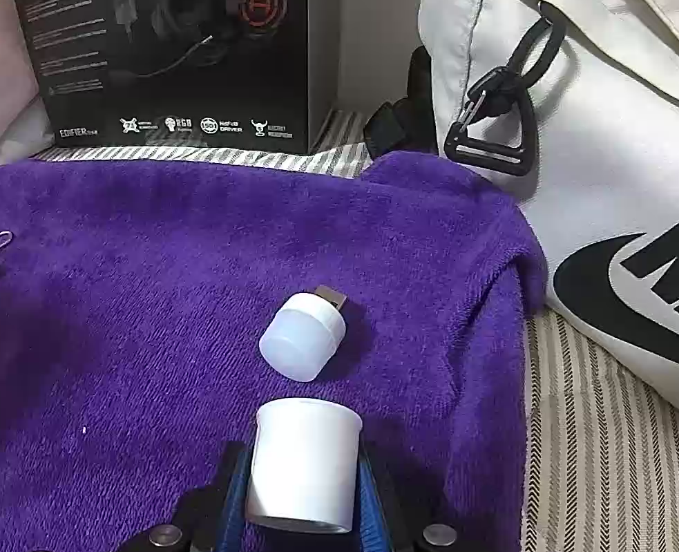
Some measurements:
Question: Looking at this photo, what's the depth of the spot at (19, 404)?
Answer: approximately 4.9 inches

Question: Looking at this photo, what's the depth of the plain white cylindrical cap @ (305, 465)?
Answer: approximately 3.8 inches

Question: Looking at this photo, what's the depth of the small white usb light @ (305, 336)?
Answer: approximately 5.2 inches

Question: Looking at this photo, what's the depth of the spot at (97, 228)?
Answer: approximately 7.5 inches

Question: Looking at this photo, what's the depth of the spot at (617, 398)?
Answer: approximately 5.9 inches

